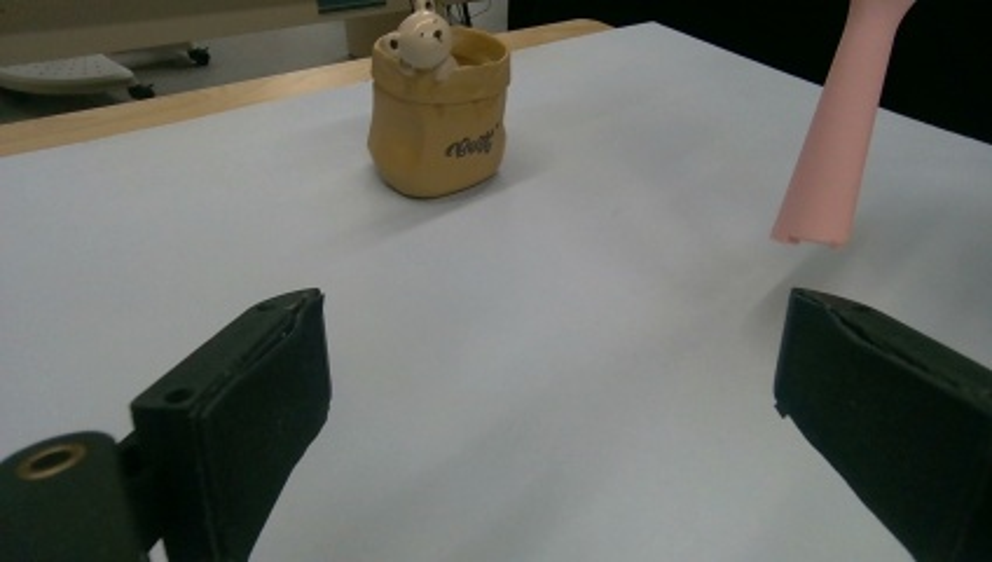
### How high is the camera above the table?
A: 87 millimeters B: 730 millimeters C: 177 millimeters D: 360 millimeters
C

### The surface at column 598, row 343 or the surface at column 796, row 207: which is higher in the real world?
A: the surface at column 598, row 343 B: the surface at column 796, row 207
B

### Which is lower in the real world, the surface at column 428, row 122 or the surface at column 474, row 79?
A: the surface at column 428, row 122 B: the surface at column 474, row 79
A

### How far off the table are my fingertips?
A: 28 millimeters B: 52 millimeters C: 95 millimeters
C

